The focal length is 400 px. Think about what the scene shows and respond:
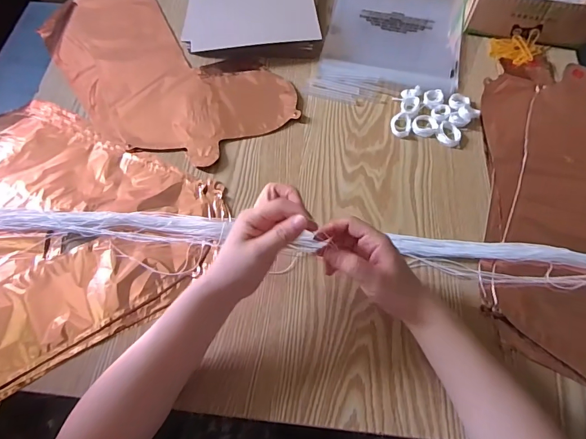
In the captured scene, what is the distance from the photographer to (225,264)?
1.157 feet

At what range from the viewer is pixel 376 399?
0.411 metres

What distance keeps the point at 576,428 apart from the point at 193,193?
49.4 cm

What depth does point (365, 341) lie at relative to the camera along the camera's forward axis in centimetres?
43.5

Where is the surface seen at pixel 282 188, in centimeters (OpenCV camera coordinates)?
(-1.1, -3.0, 38.2)

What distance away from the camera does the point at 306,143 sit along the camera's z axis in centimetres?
54.5

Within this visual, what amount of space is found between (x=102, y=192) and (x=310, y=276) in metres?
0.294

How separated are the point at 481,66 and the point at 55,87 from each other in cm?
64.5

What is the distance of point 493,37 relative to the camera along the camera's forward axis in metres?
0.630

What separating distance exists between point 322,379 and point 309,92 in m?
0.393

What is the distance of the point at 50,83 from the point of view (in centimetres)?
60.5

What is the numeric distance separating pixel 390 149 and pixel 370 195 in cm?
7.7

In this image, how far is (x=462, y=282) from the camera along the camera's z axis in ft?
1.518

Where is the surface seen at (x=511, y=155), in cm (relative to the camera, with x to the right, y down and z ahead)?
(29.4, -8.7, 53.3)

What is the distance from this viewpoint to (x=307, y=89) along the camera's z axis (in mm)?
583

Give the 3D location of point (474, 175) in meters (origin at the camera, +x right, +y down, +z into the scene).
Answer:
(0.240, -0.058, 0.524)

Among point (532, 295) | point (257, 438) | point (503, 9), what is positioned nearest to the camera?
point (532, 295)

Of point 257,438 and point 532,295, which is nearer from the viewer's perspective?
point 532,295

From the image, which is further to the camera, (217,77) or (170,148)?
(217,77)

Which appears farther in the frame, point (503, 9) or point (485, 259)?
point (503, 9)

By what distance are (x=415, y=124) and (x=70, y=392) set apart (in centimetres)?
53.4

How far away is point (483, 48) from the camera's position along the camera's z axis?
621 millimetres

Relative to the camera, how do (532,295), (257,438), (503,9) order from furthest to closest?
(503,9)
(257,438)
(532,295)
